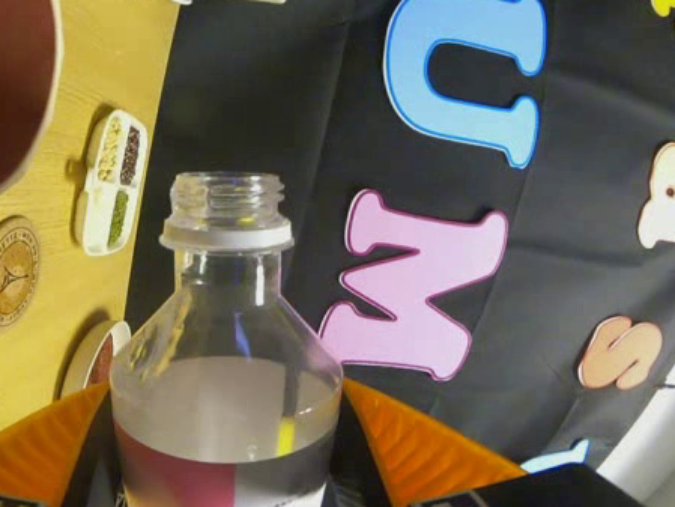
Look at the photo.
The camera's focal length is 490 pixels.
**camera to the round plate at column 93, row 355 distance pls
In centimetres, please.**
40.9 centimetres

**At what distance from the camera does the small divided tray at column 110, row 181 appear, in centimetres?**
41.9 centimetres

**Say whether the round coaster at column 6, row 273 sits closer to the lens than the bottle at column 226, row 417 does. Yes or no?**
No

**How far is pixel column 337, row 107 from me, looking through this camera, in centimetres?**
70.6 centimetres

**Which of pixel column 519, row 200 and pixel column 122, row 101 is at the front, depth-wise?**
Pixel column 122, row 101

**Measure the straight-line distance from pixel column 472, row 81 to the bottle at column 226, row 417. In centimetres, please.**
75.2 centimetres

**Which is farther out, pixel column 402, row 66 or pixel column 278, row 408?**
Pixel column 402, row 66

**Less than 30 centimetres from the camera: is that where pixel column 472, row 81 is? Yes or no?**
No

